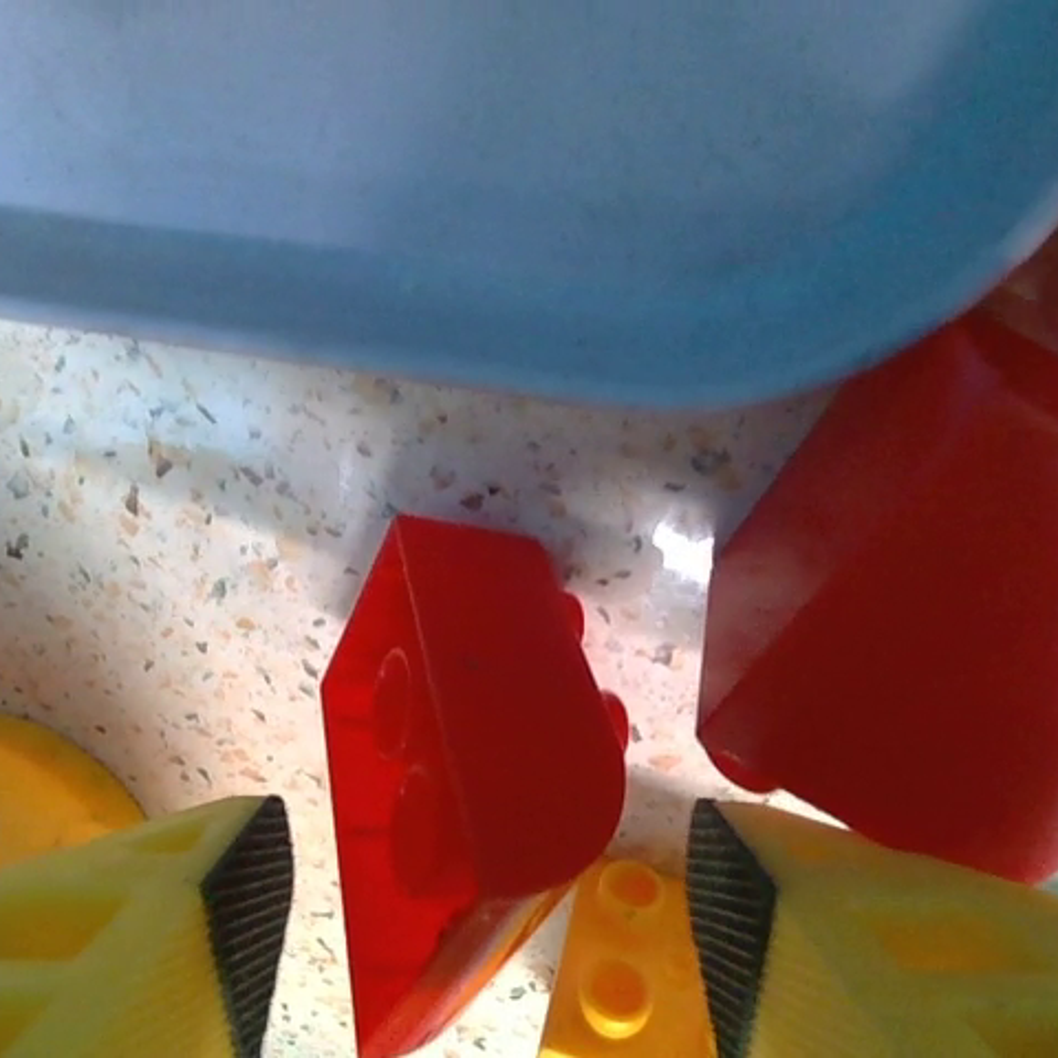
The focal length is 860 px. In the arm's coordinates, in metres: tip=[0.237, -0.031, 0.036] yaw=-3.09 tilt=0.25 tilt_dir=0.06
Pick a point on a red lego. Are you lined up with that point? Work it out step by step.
Red lego: pixel (474, 739)
Going straight down, the gripper lands at: (489, 842)
Error right in the image ≈ 0.001 m
Error up in the image ≈ 0.023 m
Image right, in the arm's axes = (cos(yaw), sin(yaw)) = (cos(-3.09), sin(-3.09)) = (-0.999, -0.052)
Image up, in the arm's axes = (-sin(yaw), cos(yaw)) = (0.052, -0.999)
Move = error right × image right + error up × image up = 0.001 × (-0.999, -0.052) + 0.023 × (0.052, -0.999) = (0.000, -0.023) m
New position = tip + move = (0.237, -0.031) + (0.000, -0.023) = (0.237, -0.054) m
Length of the move = √(0.000² + (-0.023)²) = 0.023 m
Lined up (within 0.02 m)? 0.023 ≥ 0.02, so no
